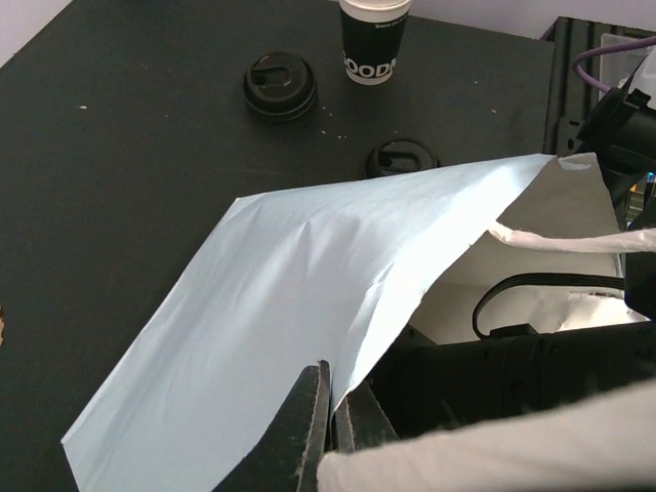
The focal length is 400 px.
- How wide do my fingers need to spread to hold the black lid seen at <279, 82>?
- 83 mm
